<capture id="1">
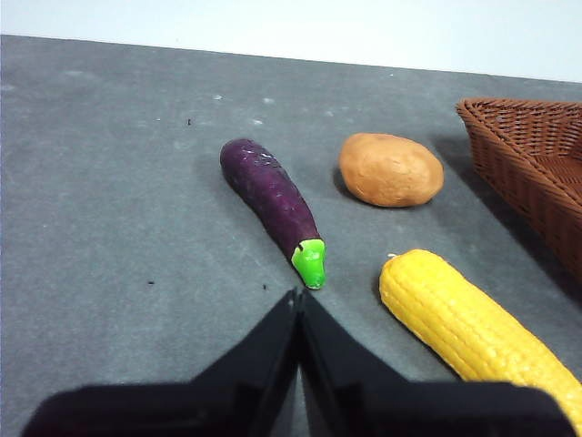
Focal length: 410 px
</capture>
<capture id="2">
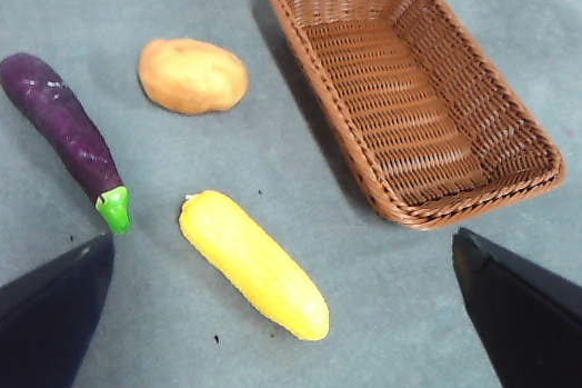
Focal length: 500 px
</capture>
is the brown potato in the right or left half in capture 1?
right

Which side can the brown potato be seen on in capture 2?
left

